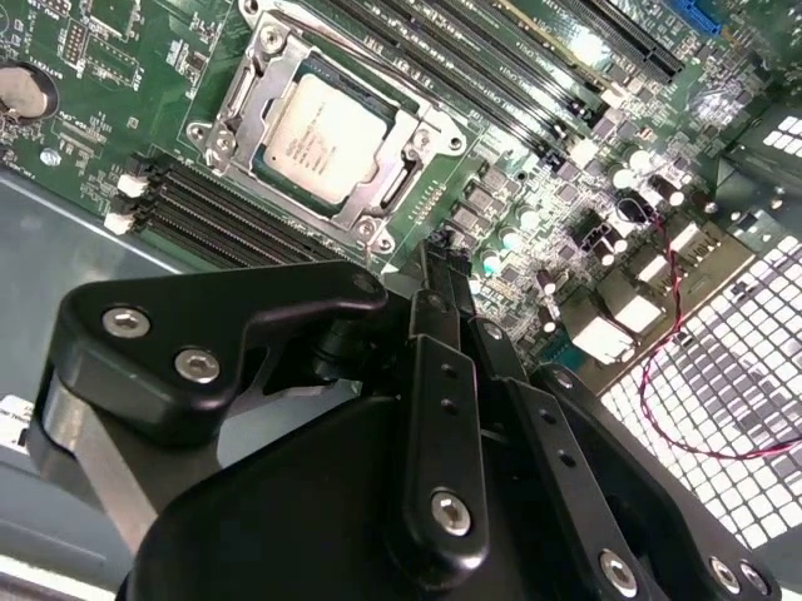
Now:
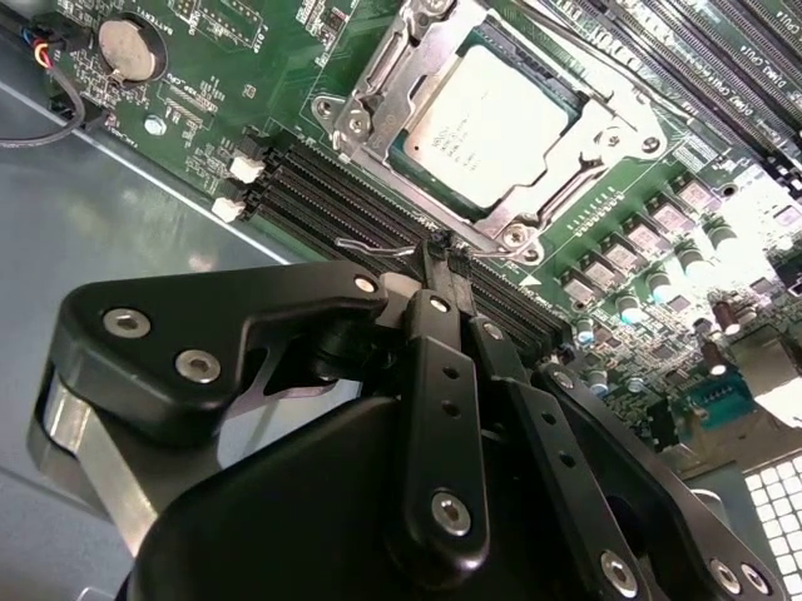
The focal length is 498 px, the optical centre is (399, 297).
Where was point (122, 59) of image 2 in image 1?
[17, 100]
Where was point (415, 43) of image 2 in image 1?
[260, 74]
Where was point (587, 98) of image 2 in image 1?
[397, 109]
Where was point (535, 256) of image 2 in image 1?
[388, 245]
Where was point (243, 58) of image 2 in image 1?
[125, 95]
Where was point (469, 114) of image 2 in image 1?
[310, 128]
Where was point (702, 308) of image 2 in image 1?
[528, 277]
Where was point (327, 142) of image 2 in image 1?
[202, 160]
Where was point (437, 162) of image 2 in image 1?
[293, 169]
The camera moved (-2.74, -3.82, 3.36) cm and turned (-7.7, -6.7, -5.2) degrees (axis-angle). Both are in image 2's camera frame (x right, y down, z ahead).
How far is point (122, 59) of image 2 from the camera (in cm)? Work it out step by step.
In image 1: (17, 100)
Lens distortion: small
Corrected for the turn = (17, 100) rotated by (7.7, 6.7, 5.2) degrees = (102, 5)
Shift in y = 5 - 59 = -54 px
Pixels from centre = 5 - 297 = -292 px
Depth = (focal length * move down - pixels from centre * move ahead) / shift = (498 * (-3.82) - (-292) * 3.36) / (-54) = (-1902.36 - (-981.12)) / (-54) = -921.24 / (-54) = 17.1 cm
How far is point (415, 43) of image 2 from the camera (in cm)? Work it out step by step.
In image 1: (260, 74)
Lens distortion: small
Corrected for the turn = (260, 74) rotated by (7.7, 6.7, 5.2) degrees = (338, -15)
Shift in x = 338 - 415 = -77 px
Pixels from centre = 338 - 399 = -61 px
Depth = (focal length * move right - pixels from centre * move ahead) / shift = (498 * (-2.74) - (-61) * 3.36) / (-77) = (-1364.52 - (-204.96)) / (-77) = -1159.56 / (-77) = 15.1 cm
